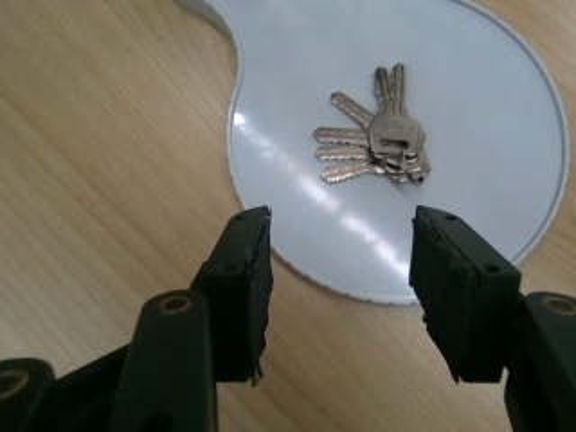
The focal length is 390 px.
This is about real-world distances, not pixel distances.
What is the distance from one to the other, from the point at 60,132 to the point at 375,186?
0.560 ft

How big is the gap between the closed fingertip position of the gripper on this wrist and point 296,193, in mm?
80

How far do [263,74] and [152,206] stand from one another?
0.089m

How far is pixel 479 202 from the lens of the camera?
7.27 inches

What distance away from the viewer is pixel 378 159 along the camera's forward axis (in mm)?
184

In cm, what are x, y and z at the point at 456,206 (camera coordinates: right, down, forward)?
(8.1, -0.5, 18.5)

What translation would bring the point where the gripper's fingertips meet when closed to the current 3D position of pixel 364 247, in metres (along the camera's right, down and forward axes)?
(0.021, 0.008, 0.070)

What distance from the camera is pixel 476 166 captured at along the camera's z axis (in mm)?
188

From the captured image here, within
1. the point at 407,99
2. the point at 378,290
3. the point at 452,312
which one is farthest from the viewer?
the point at 407,99

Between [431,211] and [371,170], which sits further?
[371,170]

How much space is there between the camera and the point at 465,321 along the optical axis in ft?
0.238

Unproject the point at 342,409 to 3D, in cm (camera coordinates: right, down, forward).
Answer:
(2.6, 9.0, 18.0)

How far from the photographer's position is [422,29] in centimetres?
20.4

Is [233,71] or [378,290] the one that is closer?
[378,290]

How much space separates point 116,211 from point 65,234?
28mm

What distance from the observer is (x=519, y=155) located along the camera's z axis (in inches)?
7.39

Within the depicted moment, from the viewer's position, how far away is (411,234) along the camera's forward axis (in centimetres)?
18.2

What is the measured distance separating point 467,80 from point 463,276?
0.526 feet

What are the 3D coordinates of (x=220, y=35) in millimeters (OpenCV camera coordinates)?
(-38, -102, 222)

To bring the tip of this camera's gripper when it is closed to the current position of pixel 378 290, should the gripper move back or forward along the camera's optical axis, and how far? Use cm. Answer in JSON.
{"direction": "forward", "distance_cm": 6.4}

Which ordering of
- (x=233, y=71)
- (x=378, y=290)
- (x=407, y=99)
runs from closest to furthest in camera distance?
(x=378, y=290)
(x=407, y=99)
(x=233, y=71)

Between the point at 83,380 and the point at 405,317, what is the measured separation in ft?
0.503

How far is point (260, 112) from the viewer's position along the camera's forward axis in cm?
19.9

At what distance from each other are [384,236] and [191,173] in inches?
4.08

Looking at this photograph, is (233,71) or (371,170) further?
(233,71)

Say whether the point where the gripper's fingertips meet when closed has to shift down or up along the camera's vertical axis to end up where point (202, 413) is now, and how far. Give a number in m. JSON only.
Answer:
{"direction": "down", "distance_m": 0.018}

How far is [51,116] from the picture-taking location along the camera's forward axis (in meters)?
0.219
